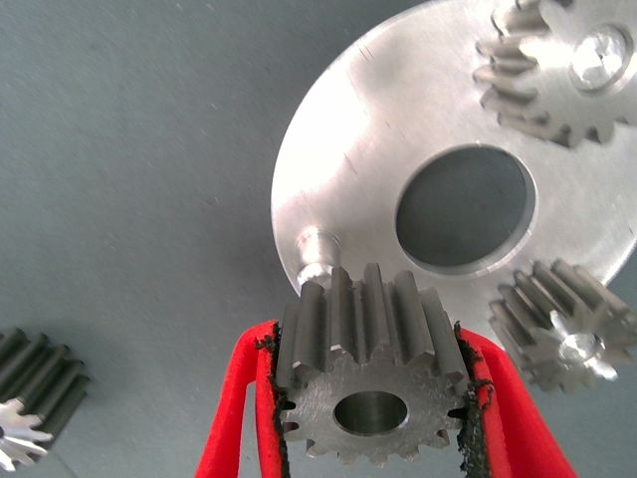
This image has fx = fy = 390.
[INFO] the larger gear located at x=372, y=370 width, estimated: 0.037 m
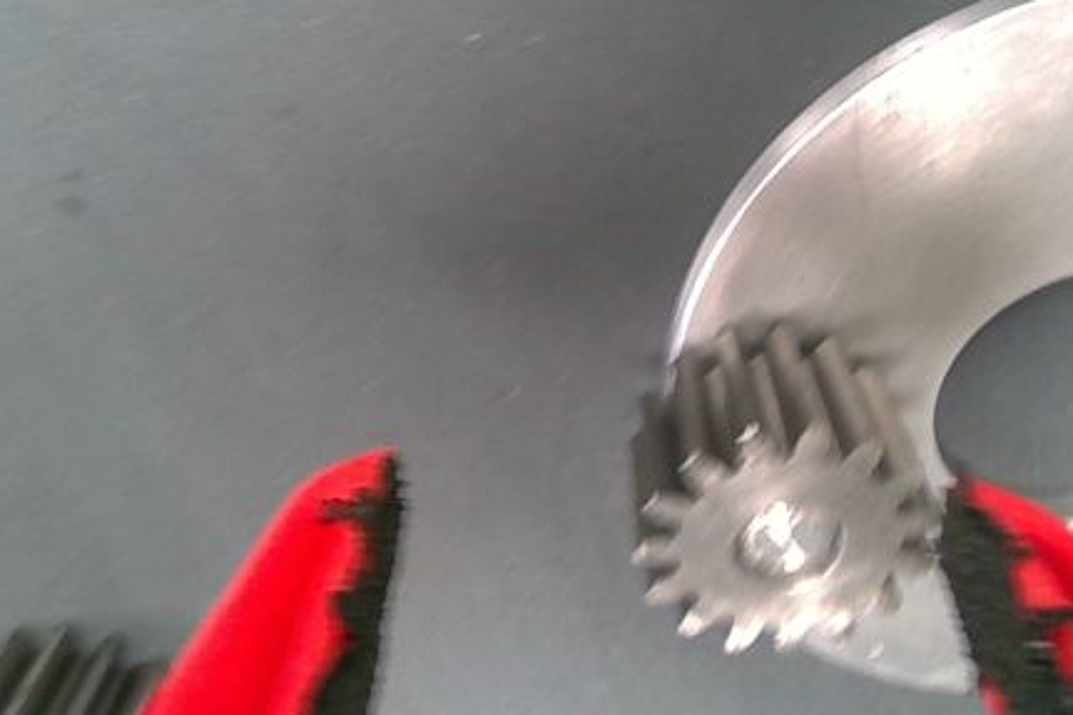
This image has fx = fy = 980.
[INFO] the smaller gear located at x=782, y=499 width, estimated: 0.041 m
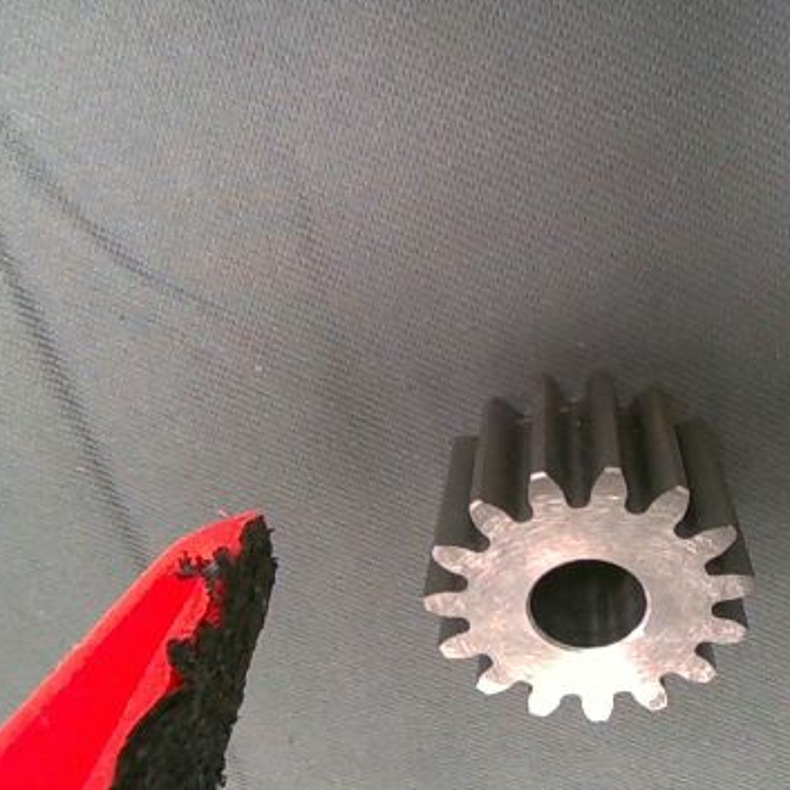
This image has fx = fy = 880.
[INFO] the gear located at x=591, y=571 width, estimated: 0.041 m
